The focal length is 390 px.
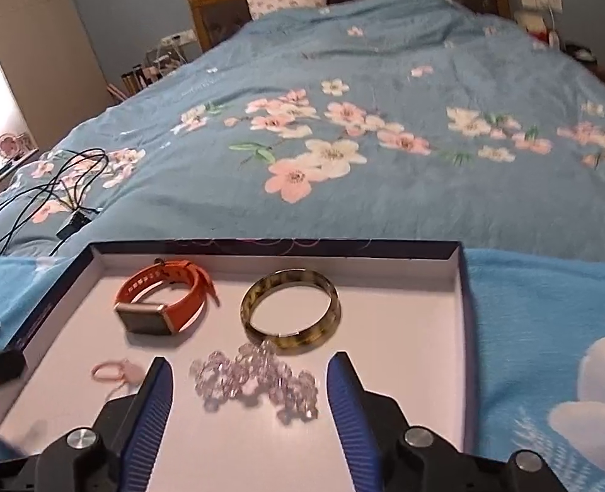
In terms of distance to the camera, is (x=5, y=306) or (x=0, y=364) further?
(x=5, y=306)

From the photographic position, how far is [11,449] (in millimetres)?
174

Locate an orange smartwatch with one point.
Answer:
(164, 304)

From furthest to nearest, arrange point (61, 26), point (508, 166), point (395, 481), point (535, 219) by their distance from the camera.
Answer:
1. point (61, 26)
2. point (508, 166)
3. point (535, 219)
4. point (395, 481)

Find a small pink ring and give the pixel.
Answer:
(114, 370)

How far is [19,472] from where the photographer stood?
56 mm

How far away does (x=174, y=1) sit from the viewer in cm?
200.1

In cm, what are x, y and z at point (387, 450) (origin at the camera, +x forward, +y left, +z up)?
(7.3, -1.9, -4.3)

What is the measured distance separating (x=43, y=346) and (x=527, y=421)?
32.8 centimetres

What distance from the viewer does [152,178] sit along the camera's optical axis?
1.828 ft

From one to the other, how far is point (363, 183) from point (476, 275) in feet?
0.83

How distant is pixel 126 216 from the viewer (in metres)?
0.51

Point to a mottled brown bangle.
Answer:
(290, 313)

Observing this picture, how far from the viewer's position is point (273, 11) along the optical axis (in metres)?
1.74

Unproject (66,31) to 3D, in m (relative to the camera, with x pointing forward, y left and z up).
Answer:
(2.038, 1.577, 1.559)

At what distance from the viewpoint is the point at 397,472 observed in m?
0.07

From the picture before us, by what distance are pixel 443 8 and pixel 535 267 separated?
164.2 cm

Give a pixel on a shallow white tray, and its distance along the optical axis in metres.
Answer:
(454,313), 0.216 metres

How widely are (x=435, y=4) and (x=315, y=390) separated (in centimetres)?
176.7

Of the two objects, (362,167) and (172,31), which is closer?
(362,167)

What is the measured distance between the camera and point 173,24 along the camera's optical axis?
211.1 centimetres

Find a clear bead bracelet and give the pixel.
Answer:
[259,380]
